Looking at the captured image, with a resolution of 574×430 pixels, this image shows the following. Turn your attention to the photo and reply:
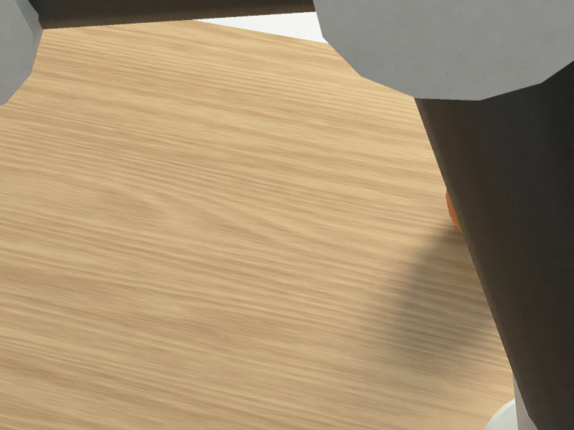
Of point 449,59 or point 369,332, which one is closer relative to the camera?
point 449,59

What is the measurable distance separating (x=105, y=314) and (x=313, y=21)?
4.785 feet

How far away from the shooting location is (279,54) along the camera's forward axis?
2.872 feet

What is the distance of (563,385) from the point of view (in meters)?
0.47

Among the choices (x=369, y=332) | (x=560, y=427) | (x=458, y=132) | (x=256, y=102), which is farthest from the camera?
(x=256, y=102)

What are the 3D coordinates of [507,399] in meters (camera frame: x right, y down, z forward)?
(0.144, 0.120, 0.672)

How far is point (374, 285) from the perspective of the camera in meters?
0.73

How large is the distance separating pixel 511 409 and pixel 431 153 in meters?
0.24

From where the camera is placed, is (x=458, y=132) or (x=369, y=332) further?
(x=369, y=332)

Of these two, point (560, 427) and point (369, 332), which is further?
point (369, 332)

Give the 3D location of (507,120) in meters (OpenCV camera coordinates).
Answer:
(0.071, -0.031, 0.332)

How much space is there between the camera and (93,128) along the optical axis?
82.3 cm

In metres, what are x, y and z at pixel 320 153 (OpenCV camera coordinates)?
(0.026, -0.048, 0.806)

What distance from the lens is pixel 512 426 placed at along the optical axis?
0.62m

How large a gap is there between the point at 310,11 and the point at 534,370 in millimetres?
223

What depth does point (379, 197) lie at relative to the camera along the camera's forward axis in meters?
0.78

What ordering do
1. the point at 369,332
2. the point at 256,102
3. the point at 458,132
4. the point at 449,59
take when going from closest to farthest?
the point at 449,59
the point at 458,132
the point at 369,332
the point at 256,102

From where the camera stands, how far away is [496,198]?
0.37 meters

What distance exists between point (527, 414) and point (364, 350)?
0.17m

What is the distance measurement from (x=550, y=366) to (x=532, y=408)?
0.06 m

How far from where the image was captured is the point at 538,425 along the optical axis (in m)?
0.52

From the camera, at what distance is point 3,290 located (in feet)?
2.39

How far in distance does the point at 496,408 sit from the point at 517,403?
0.357 feet
